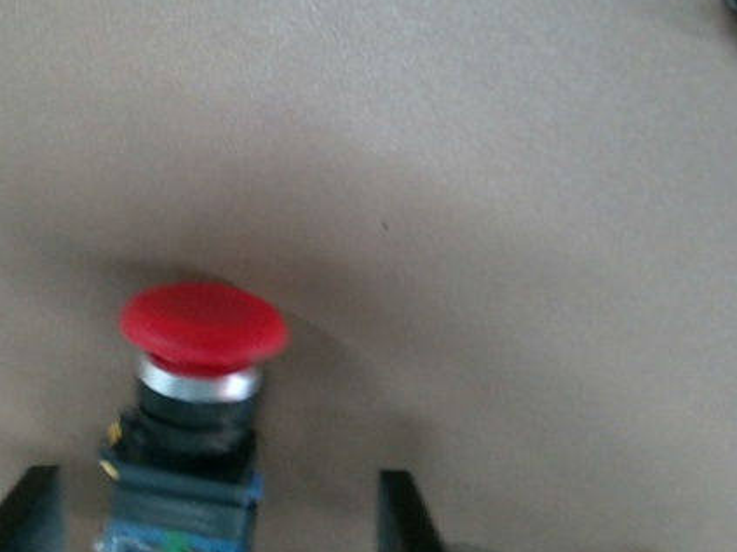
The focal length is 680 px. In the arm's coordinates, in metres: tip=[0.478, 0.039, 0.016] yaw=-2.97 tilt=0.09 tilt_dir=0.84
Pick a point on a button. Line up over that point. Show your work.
Button: at (190, 432)
Where the gripper would land: (224, 498)
Error right in the picture ≈ -0.007 m
Error up in the picture ≈ 0.018 m
Picture right, in the arm's axes = (cos(yaw), sin(yaw)) = (cos(-2.97), sin(-2.97)) = (-0.985, -0.171)
Picture up, in the arm's axes = (-sin(yaw), cos(yaw)) = (0.171, -0.985)
Move = error right × picture right + error up × picture up = -0.007 × (-0.985, -0.171) + 0.018 × (0.171, -0.985) = (0.010, -0.017) m
Target = tip + move = (0.478, 0.039) + (0.010, -0.017) = (0.488, 0.022) m
Distance to move = √(0.010² + (-0.017)²) = 0.01972 m
Lined up to begin with (within 0.02 m)? 0.01972 < 0.02, so yes
